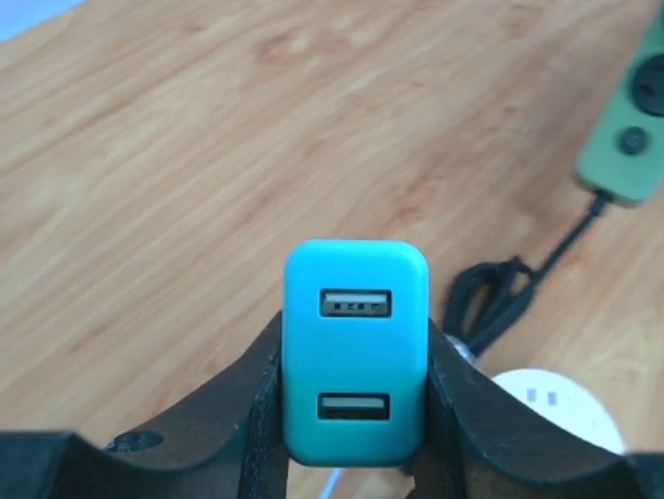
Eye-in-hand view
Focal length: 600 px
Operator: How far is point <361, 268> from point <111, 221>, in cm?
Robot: 35.5 cm
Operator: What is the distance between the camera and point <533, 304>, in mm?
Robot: 414 mm
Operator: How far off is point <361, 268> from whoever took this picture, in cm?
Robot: 10.3 cm
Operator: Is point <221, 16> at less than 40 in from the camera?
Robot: Yep
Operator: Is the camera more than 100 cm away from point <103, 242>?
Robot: Nope
